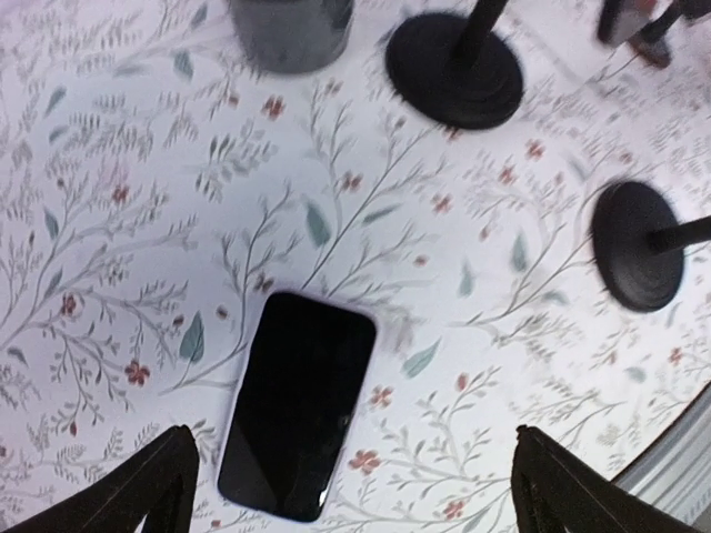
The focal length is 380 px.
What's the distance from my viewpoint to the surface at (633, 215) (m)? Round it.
0.25m
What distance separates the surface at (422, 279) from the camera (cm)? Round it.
24cm
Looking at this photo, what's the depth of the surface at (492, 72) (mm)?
253mm
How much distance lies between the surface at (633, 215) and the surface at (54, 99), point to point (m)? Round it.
0.50m
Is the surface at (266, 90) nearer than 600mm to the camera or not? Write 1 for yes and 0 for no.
1
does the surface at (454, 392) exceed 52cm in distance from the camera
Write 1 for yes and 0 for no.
0
